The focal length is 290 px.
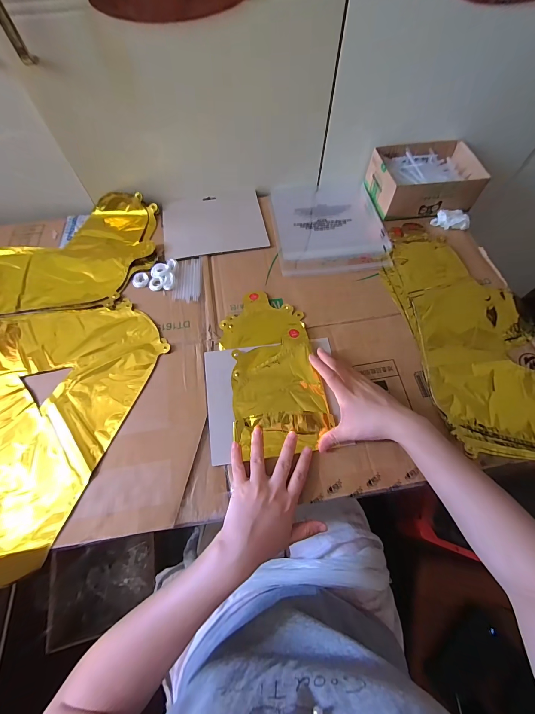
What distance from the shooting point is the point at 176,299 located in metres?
0.50

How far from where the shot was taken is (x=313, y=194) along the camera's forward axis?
0.64 meters

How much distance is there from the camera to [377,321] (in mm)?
475

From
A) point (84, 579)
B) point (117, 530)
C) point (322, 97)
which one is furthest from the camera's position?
point (84, 579)

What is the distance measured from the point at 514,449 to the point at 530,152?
66.3 cm

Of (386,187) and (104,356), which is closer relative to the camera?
(104,356)

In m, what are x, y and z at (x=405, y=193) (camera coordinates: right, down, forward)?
(0.251, -0.298, 0.534)

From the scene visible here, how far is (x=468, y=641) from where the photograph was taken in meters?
0.56

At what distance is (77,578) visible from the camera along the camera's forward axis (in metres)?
0.73

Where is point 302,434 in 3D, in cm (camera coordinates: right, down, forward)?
(4.8, 10.8, 40.7)

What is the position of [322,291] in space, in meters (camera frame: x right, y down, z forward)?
(0.093, -0.112, 0.500)

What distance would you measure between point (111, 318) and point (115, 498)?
0.911 ft

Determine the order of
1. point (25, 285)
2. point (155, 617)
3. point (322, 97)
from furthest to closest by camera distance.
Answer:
point (322, 97) > point (25, 285) > point (155, 617)

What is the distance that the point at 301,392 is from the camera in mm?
426

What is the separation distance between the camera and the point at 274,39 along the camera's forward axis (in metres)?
0.54

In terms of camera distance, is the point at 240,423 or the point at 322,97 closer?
the point at 240,423

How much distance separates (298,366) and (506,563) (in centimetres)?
30.9

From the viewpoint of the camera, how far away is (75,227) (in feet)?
1.91

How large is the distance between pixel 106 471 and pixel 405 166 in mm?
746

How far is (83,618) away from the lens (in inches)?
28.19

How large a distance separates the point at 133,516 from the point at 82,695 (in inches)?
5.77

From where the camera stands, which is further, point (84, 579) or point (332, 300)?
point (84, 579)

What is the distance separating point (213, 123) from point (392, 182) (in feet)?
1.27
